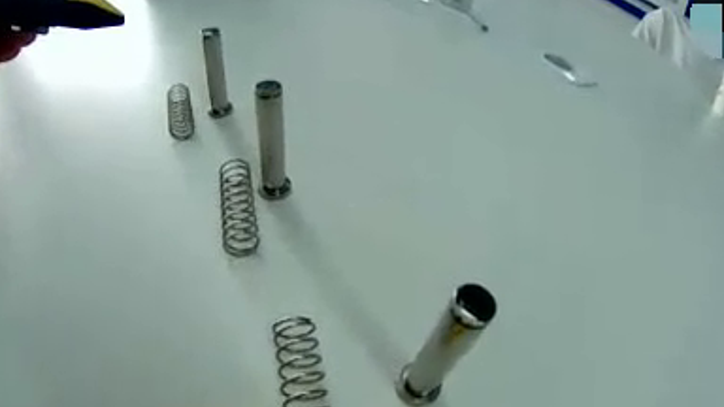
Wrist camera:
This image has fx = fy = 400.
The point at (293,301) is 0.00 m above the table.
